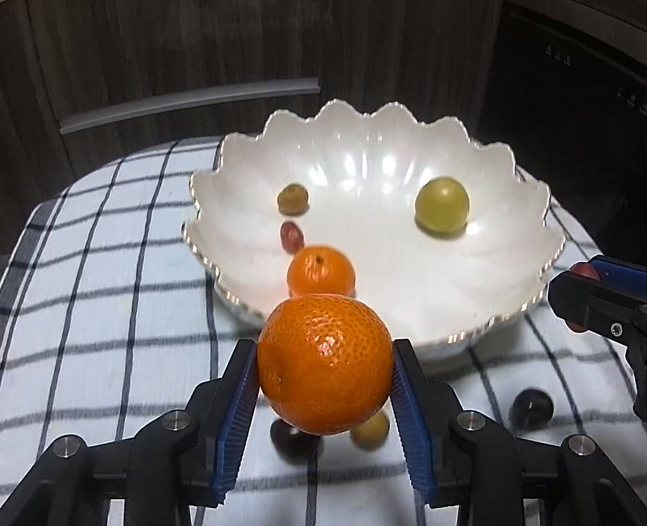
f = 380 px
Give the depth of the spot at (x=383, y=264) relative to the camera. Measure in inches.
Around 11.9in.

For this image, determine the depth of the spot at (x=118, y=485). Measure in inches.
Depth: 2.5in.

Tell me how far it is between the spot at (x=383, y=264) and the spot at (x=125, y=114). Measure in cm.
They're about 67.9cm apart.

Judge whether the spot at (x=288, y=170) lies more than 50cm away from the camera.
no

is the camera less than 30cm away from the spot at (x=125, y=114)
no

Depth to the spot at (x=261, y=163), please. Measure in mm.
It's about 342mm away.

